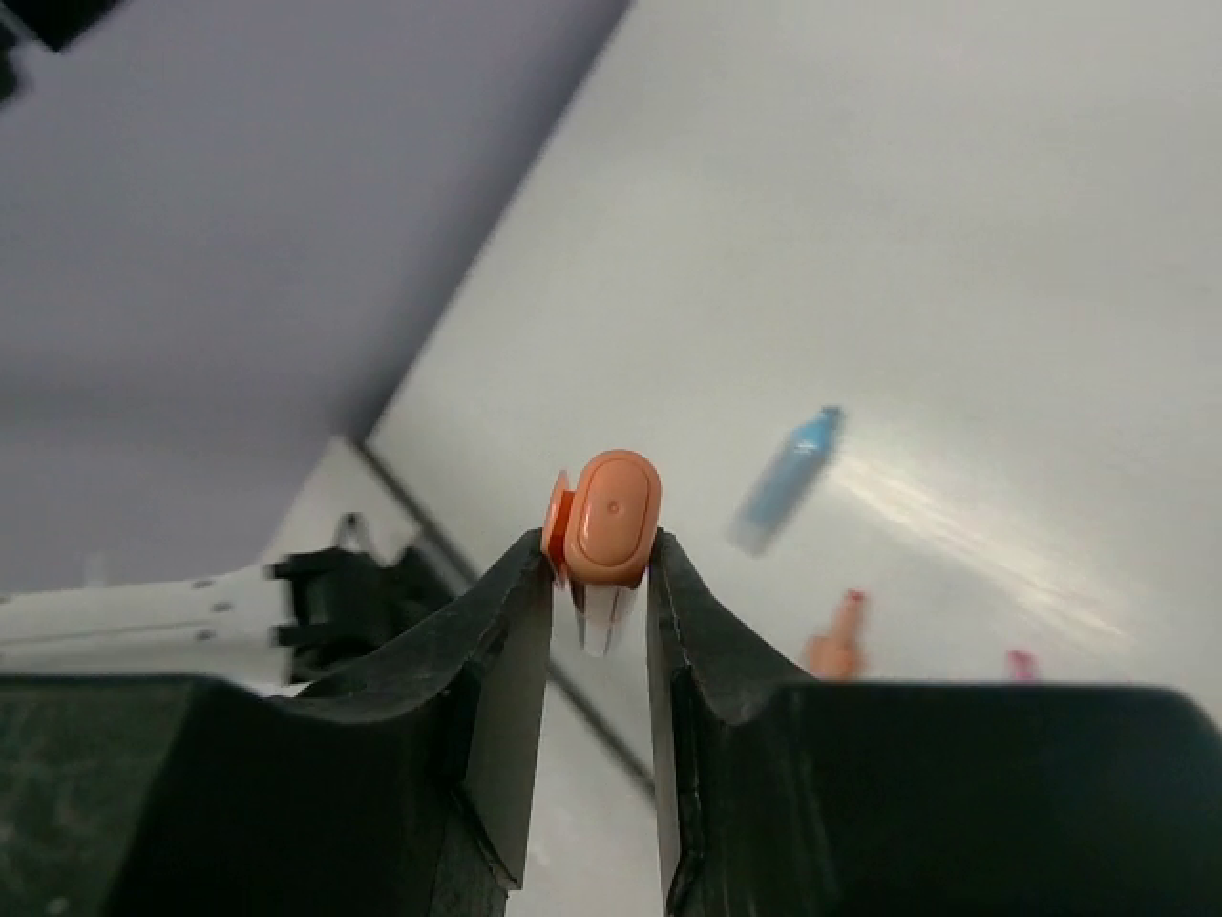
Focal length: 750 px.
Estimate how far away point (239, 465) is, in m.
0.74
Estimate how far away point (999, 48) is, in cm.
46.9
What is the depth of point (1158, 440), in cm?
35.6
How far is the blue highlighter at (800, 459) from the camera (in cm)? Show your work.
Actual size ~ 10.5 cm
Edges: (740, 548), (836, 408)
Size in pixels = sqrt((836 - 740)**2 + (548 - 408)**2) = 170 px
Depth = focal length * actual size / size in pixels = 750 * 10.5 / 170 = 46.3 cm
